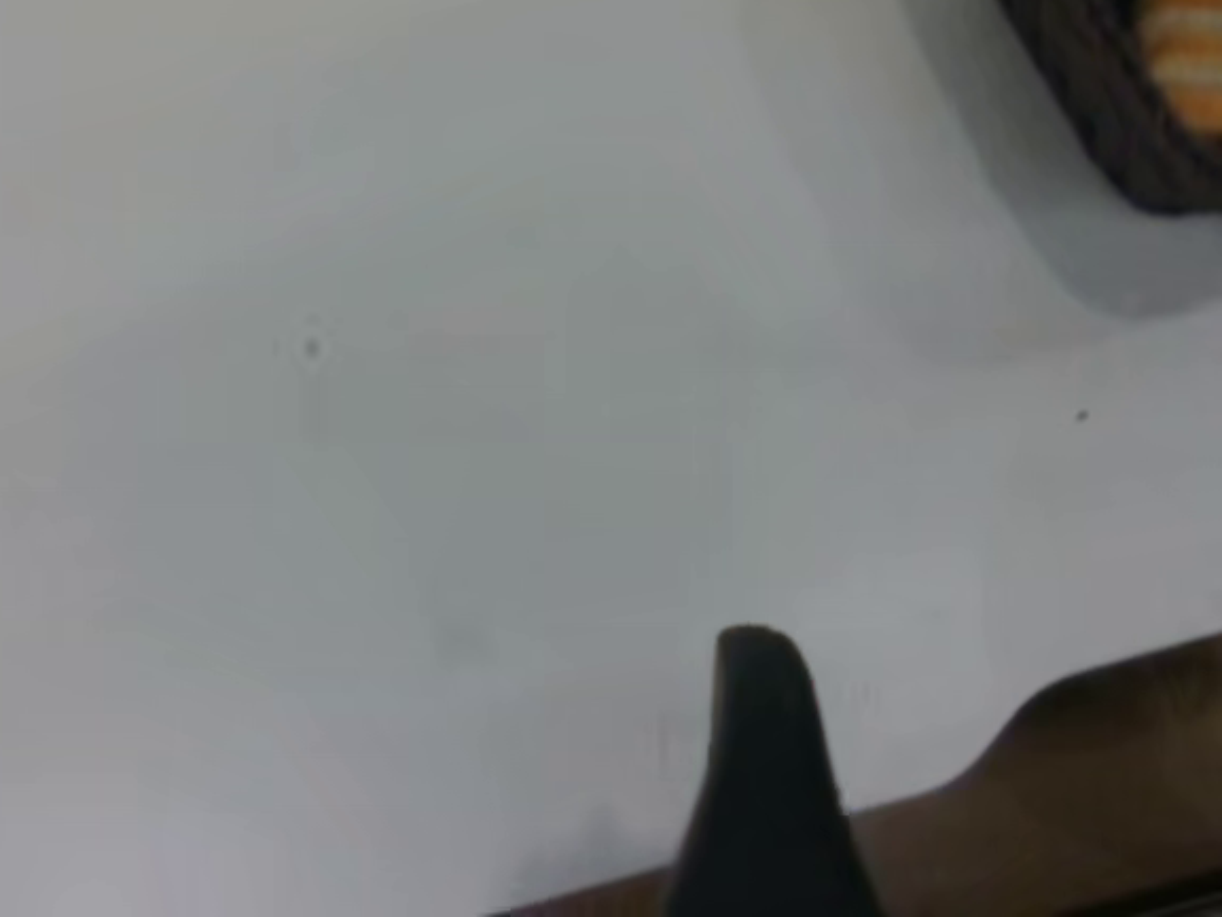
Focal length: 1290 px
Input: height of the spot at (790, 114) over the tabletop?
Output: 0 cm.
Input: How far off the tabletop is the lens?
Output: 48 cm.
